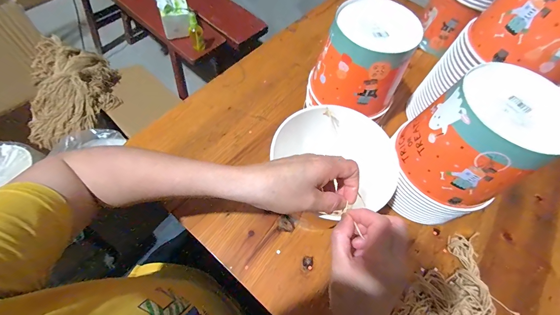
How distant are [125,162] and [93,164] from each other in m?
0.035

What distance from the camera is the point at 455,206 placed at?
353 mm

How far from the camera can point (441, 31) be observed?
0.592 m

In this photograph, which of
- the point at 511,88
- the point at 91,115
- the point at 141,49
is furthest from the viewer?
the point at 141,49

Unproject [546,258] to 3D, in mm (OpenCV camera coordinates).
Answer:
(435, 165, 408)

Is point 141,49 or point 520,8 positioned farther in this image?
point 141,49

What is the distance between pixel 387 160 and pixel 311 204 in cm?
20.3

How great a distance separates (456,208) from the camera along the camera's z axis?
361mm

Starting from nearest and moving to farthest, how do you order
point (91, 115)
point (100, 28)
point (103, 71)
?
point (91, 115) → point (103, 71) → point (100, 28)

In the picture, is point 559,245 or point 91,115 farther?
point 91,115

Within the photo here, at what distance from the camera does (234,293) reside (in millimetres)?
367

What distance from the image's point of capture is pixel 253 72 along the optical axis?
0.569 metres

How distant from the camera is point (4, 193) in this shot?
21.7 cm

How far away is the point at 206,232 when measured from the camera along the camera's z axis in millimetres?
400

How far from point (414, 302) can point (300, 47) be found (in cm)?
55.4

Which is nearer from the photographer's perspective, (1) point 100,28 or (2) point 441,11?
(2) point 441,11

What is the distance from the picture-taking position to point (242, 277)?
1.221 ft

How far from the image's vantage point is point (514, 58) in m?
0.333

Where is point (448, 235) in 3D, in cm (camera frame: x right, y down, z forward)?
(28.1, 13.1, 41.8)

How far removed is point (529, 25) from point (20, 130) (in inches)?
46.16

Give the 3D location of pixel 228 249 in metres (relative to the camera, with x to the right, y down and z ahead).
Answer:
(-0.080, 0.143, 0.389)

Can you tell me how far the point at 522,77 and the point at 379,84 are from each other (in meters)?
0.166

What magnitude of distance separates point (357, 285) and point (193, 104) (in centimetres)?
43.6
